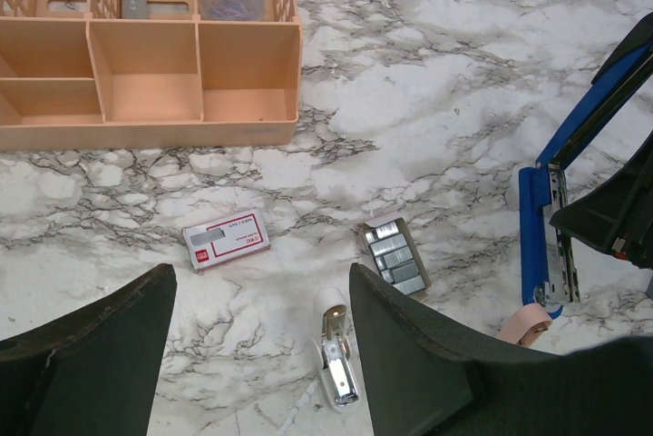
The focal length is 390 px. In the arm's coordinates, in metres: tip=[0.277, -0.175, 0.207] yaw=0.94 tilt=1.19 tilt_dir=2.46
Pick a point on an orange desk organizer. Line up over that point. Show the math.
Orange desk organizer: at (80, 81)
Spot straight below the gripper: (239, 316)
Error right in the image ≈ -0.135 m
Error up in the image ≈ 0.176 m
Image right, in the arm's axes = (cos(yaw), sin(yaw)) = (cos(0.94), sin(0.94)) = (0.590, 0.808)
Image up, in the arm's axes = (-sin(yaw), cos(yaw)) = (-0.808, 0.590)
Move = error right · image right + error up · image up = -0.135 · (0.590, 0.808) + 0.176 · (-0.808, 0.590) = (-0.222, -0.005) m
Target = tip + move = (0.277, -0.175) + (-0.222, -0.005) = (0.055, -0.180) m
Distance to move = √((-0.222)² + (-0.005)²) = 0.222 m
Already lined up (within 0.02 m)? 0.222 ≥ 0.02, so no
